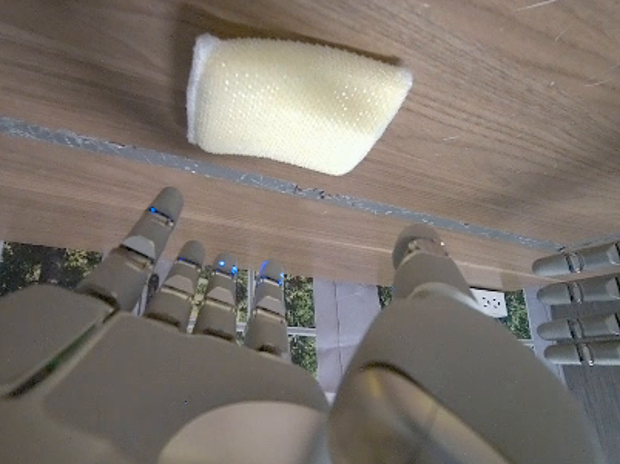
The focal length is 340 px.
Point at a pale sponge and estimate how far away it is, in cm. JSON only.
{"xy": [295, 102], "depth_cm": 17.1}
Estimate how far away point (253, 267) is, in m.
0.545
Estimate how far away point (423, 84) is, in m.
0.186
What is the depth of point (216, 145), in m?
0.199
